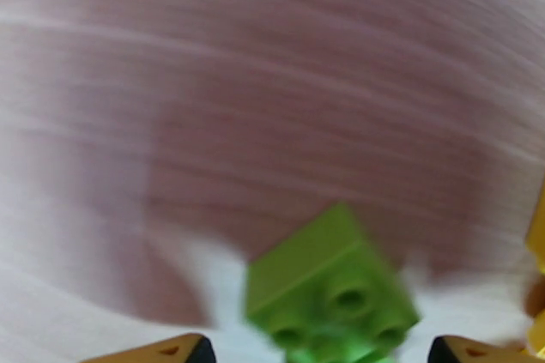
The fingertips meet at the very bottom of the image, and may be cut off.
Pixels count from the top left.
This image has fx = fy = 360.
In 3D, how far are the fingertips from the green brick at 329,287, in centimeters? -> 3.3 centimeters
